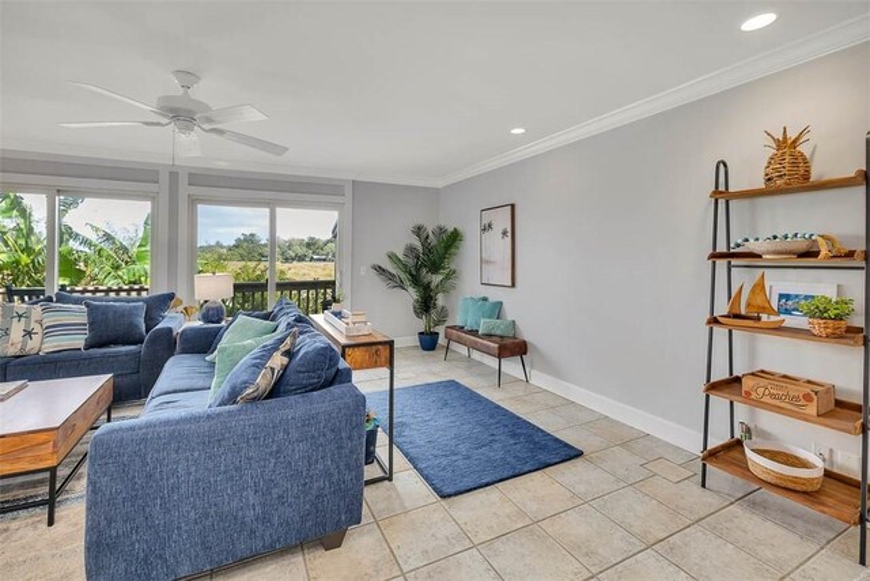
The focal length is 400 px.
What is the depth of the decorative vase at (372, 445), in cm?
246.7
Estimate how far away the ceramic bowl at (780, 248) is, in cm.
205.5
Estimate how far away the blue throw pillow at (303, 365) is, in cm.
180.2
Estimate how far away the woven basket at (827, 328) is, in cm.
191.3
